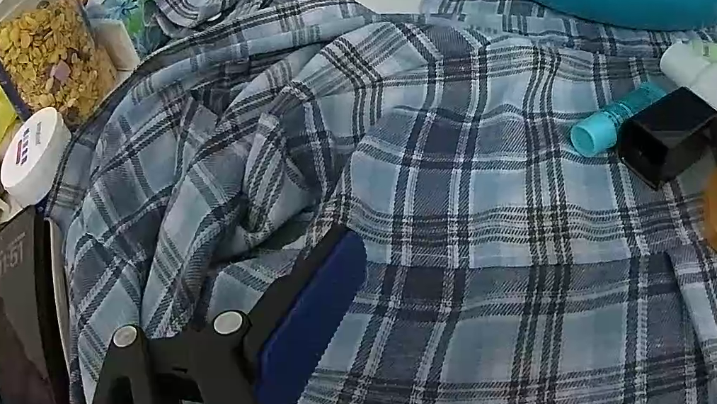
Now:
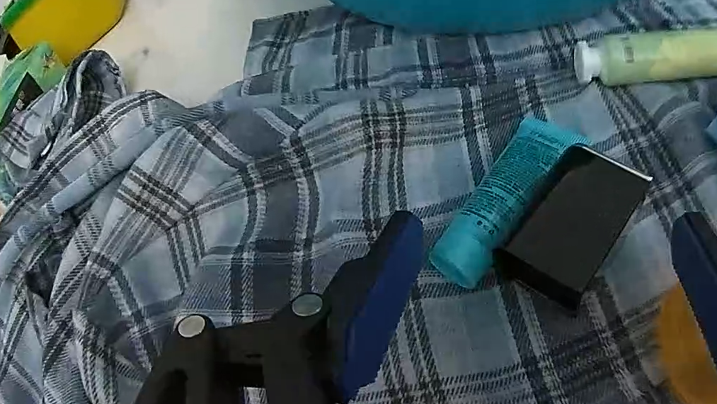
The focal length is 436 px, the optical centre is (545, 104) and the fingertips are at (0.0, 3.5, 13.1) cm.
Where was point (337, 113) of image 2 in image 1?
[516, 42]
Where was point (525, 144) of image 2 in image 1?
[637, 88]
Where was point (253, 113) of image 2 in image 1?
[451, 28]
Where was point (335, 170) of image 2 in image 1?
[504, 79]
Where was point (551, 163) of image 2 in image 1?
[653, 99]
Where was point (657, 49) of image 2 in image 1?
out of view
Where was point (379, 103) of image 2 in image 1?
[543, 45]
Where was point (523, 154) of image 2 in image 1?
[638, 94]
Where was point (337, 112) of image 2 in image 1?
[517, 41]
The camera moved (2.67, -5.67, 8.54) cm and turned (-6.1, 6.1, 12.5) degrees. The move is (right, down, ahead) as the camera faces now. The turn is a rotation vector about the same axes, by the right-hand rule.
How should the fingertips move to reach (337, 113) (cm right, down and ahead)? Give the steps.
Same point in image 1: (516, 42)
Lens distortion: too large to triangulate
Estimated depth ~ 15.2 cm
Right of the camera ~ -7.9 cm
Down from the camera ~ 0.3 cm
From the fingertips = (right, down, depth) - fingertips = (-7.9, 0.3, 15.2) - (0.0, 3.5, 13.1) = (-7.9, -3.2, 2.1) cm
Would closing now pinch that exact spot? no
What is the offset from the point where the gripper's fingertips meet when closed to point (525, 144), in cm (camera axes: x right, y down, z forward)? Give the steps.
Same point in image 1: (637, 88)
Lens distortion: small
Corrected for the turn = (637, 88) rotated by (6.1, -6.1, -12.5) degrees = (580, 28)
Shift in y = 28 - 144 = -116 px
Pixels from centre = 28 - 104 = -76 px
Depth = (focal length * move down - pixels from centre * move ahead) / shift = (436 * (-5.67) - (-76) * 8.54) / (-116) = (-2472.12 - (-649.04)) / (-116) = -1823.08 / (-116) = 15.7 cm
Right of the camera = (x - centre x) * depth / focal length = (525 - 545) * 15.7 / 436 = -0.7 cm
Down from the camera = (y - centre y) * depth / focal length = (144 - 104) * 15.7 / 436 = 1.4 cm
From the fingertips = (right, down, depth) - fingertips = (-0.7, 1.4, 15.7) - (0.0, 3.5, 13.1) = (-0.7, -2.1, 2.6) cm
Would closing now pinch that exact spot? no
